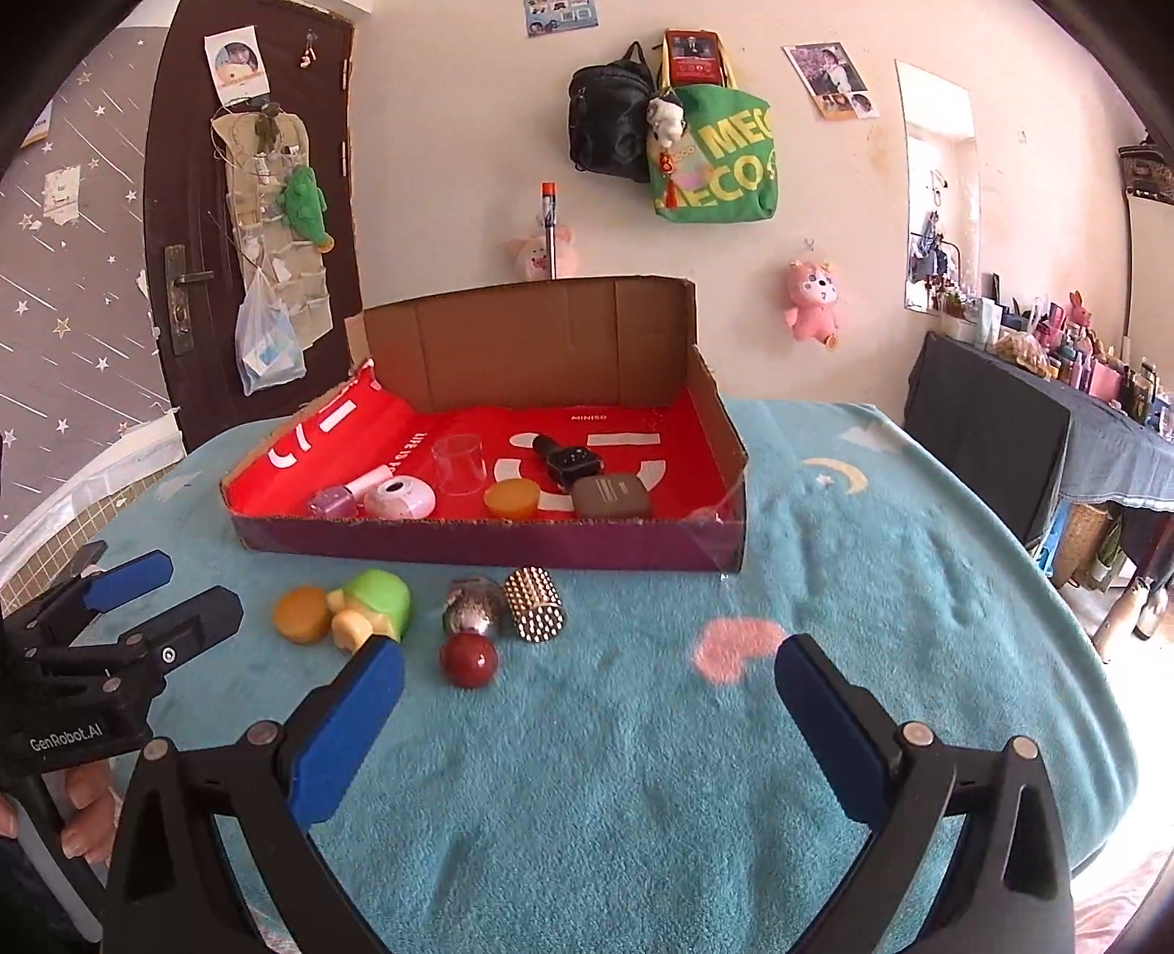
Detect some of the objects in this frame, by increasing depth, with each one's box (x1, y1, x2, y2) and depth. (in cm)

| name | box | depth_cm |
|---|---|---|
| silver round object | [903, 722, 934, 747] | 5.9 |
| silver round object | [246, 721, 279, 746] | 6.0 |
| dark red ball | [439, 632, 498, 689] | 18.3 |
| green and yellow toy | [326, 569, 411, 653] | 20.0 |
| silver round object | [442, 577, 508, 639] | 20.4 |
| gold studded cylinder | [503, 567, 566, 643] | 20.4 |
| orange round object | [271, 586, 331, 644] | 20.7 |
| orange round object | [484, 478, 541, 520] | 29.1 |
| clear plastic cup | [432, 434, 486, 495] | 31.1 |
| black smartwatch | [533, 434, 603, 491] | 31.9 |
| cardboard box | [222, 277, 747, 572] | 44.0 |
| green and yellow toy | [280, 166, 335, 253] | 79.0 |
| green tote bag | [648, 48, 779, 223] | 80.4 |

